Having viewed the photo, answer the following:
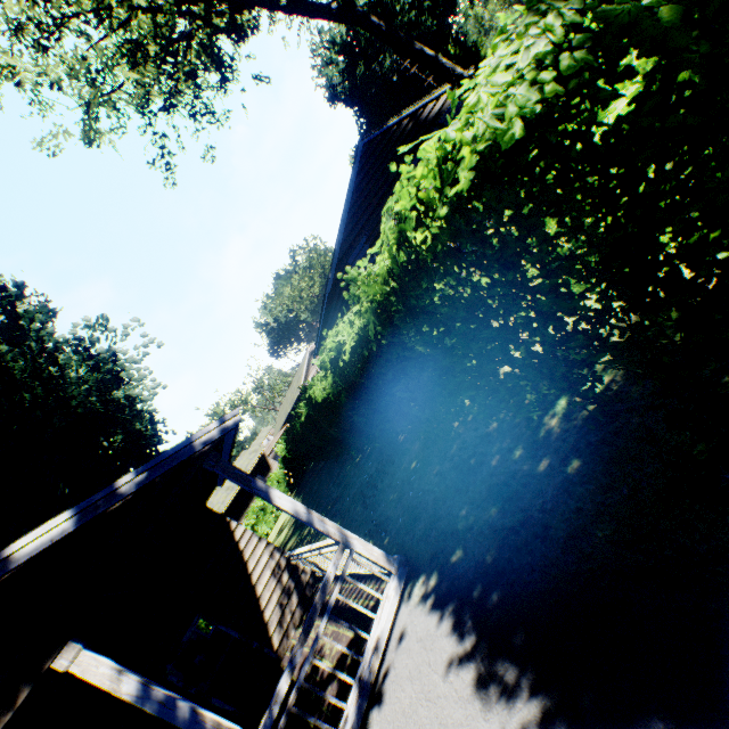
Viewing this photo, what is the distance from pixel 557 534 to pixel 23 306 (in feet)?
61.2

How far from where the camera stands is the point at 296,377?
165 ft

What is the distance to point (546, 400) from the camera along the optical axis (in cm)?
500

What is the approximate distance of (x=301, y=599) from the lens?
9.31 metres

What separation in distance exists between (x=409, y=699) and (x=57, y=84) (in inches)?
928

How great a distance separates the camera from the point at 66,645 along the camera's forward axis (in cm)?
403

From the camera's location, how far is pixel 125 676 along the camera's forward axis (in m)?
4.09

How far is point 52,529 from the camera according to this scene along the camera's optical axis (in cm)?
405

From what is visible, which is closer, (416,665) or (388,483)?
(416,665)

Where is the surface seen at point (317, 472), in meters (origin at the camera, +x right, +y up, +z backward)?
(-3.07, -6.99, -23.67)

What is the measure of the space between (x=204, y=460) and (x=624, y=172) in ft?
18.7

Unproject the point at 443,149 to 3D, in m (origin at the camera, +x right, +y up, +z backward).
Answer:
(0.56, 1.52, -2.57)

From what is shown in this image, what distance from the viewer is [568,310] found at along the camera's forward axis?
2.78 meters

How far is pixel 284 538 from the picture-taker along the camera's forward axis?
2041cm

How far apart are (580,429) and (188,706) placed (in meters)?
5.44

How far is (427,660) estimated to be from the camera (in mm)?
4234

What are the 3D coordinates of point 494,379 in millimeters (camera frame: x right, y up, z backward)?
(1701, -201, -4754)

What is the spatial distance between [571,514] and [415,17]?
78.2 m

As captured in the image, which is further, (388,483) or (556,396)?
(388,483)

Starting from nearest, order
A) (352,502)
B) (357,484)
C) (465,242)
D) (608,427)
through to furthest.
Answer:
(465,242) → (608,427) → (352,502) → (357,484)

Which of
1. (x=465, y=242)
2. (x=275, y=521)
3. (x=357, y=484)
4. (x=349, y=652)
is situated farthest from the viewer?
(x=275, y=521)

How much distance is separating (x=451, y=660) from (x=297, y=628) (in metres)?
6.46
